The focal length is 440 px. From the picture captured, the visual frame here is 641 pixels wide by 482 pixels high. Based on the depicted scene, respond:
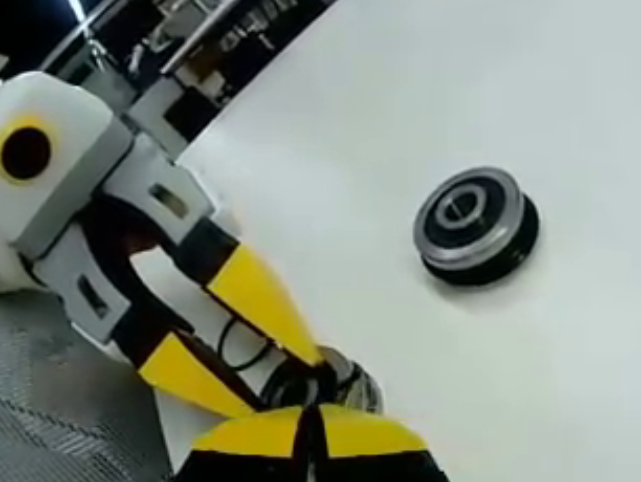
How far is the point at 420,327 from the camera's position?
5.90 inches

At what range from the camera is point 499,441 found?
0.345ft

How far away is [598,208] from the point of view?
127mm

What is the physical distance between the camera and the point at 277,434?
0.090m

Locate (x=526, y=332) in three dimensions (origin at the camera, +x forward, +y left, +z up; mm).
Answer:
(121, -61, -28)

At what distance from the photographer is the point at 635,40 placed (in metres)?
0.153

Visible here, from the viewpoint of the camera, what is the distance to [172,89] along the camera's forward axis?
3556 mm

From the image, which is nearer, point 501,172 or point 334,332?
point 501,172

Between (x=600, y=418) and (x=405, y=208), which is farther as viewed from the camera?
(x=405, y=208)

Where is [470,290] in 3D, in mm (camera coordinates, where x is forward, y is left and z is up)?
(145, -51, -17)

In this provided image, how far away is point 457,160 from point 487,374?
0.347 feet

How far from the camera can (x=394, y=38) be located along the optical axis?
13.76 inches

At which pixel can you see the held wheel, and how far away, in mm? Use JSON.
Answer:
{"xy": [344, 378], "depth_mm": 135}

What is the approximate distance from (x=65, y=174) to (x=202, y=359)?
0.320 feet

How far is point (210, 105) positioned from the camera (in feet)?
12.308

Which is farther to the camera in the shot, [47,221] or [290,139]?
[290,139]

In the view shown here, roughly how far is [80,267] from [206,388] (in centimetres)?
8.1

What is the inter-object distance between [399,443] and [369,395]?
0.047 meters
